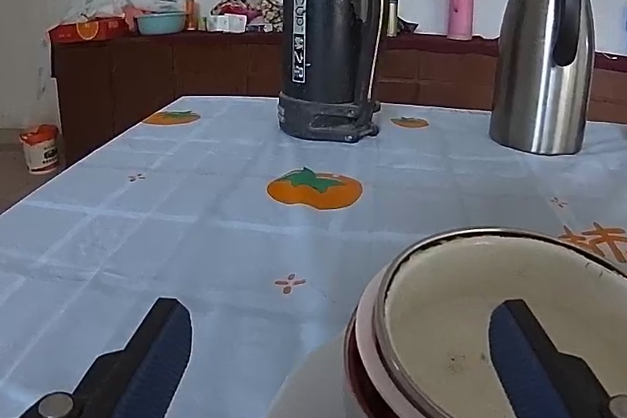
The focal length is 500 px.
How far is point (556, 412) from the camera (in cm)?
7.4
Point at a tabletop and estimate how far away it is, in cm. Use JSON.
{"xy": [139, 248], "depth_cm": 34.4}
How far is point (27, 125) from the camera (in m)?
2.986
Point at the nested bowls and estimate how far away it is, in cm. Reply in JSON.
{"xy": [448, 344], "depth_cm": 18.1}
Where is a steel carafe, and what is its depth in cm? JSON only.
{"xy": [542, 55], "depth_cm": 54.6}
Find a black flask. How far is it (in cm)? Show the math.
Pixel: (333, 6)
Edge pixels: (282, 4), (390, 6)
Size in pixels = sqrt((390 - 282)^2 + (6 - 4)^2) = 108 px
True size ≈ 12.9 cm
Depth = focal length * true size / size in pixels = 500 * 12.9 / 108 = 59.7 cm
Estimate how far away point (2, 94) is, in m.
2.950
